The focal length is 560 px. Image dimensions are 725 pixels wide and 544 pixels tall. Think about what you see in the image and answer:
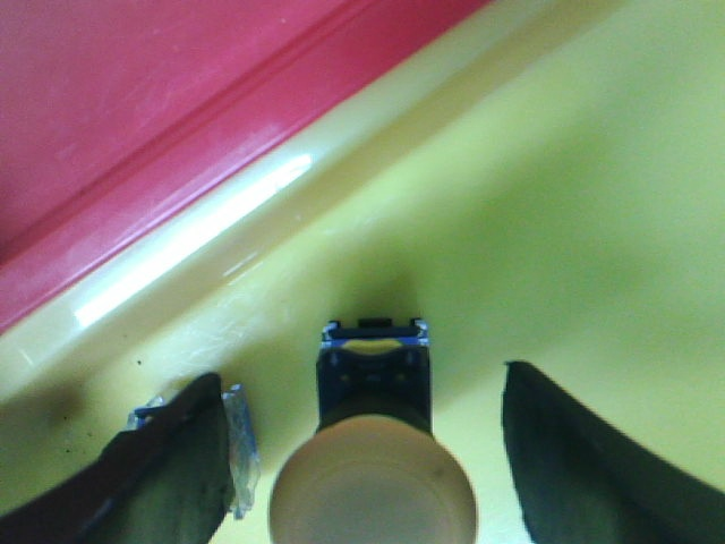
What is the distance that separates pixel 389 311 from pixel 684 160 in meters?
0.097

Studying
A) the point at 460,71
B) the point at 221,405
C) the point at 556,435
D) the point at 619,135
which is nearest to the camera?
the point at 556,435

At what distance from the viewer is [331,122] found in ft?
0.451

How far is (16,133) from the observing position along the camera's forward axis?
171mm

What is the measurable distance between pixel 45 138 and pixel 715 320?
0.690ft

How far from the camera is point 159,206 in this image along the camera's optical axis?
0.145m

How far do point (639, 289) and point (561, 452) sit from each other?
0.102 m

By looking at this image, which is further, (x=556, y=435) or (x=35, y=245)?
(x=35, y=245)

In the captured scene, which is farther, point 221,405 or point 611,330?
point 611,330

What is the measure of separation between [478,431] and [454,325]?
0.036 meters

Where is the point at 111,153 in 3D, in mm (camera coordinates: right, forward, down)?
(-75, 170, -32)

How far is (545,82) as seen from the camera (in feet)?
0.529

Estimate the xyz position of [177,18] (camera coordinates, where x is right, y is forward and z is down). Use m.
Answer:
(-0.053, 0.163, -0.070)

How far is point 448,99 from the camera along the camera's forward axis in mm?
146

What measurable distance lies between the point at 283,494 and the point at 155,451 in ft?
0.097

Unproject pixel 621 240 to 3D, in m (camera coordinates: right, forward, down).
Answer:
(0.079, 0.168, -0.005)

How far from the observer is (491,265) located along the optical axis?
0.172 m

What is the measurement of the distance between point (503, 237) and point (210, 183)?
0.087 metres

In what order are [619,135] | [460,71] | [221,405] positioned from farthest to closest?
[619,135], [460,71], [221,405]

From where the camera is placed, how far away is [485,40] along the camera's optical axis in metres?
0.131

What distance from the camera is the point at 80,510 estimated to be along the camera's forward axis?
2.70 inches

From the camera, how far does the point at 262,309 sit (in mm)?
177
